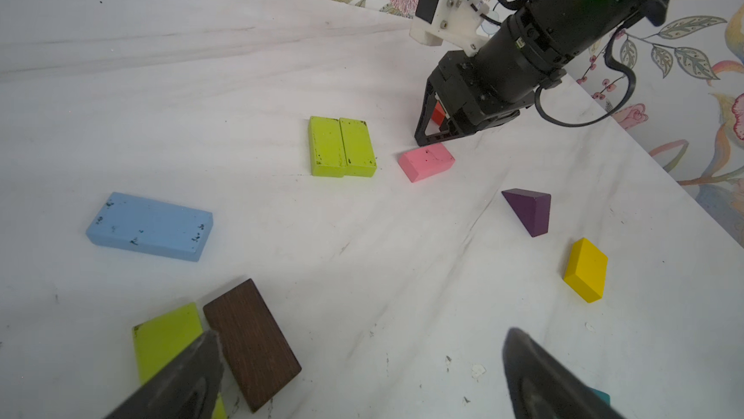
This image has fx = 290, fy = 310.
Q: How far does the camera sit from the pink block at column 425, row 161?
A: Around 12.0 inches
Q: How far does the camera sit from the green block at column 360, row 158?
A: Around 10.9 inches
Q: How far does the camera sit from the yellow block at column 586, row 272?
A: Around 11.3 inches
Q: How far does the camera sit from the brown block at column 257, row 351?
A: Around 6.3 inches
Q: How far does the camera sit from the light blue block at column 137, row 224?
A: Around 7.0 inches
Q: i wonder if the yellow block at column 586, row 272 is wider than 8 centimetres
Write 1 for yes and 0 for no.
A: 0
